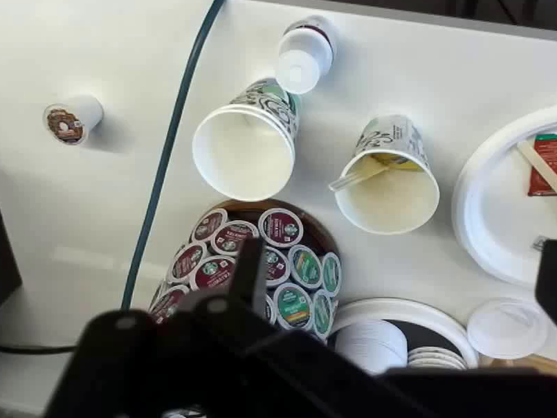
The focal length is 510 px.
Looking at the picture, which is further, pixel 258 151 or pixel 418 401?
pixel 258 151

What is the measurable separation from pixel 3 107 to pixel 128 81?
17.0 cm

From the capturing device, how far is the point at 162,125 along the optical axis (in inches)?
22.54

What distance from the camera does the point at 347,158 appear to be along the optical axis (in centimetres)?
54.9

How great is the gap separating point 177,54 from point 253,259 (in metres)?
0.431

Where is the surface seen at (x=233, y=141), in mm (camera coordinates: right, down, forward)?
(-42, -63, 477)

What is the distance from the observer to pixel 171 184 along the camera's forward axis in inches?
24.36

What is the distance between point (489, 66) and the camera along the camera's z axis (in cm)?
46.3

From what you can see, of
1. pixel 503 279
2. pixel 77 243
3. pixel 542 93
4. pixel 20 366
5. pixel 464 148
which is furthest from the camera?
pixel 20 366

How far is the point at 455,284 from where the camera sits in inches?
24.17

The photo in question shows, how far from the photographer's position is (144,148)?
0.595m

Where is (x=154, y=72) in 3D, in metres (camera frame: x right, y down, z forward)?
(-0.130, -0.144, 0.539)

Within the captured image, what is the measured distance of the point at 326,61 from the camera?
1.421 feet

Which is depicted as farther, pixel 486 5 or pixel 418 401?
pixel 486 5

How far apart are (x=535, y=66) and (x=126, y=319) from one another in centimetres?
46.4

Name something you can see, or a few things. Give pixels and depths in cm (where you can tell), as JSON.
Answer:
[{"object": "loose pod", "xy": [73, 120], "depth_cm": 53.3}, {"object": "pale spoon", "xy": [550, 177], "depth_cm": 49.9}, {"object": "cable", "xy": [169, 135]}]

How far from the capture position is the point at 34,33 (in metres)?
0.545

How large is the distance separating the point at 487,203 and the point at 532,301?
158 mm
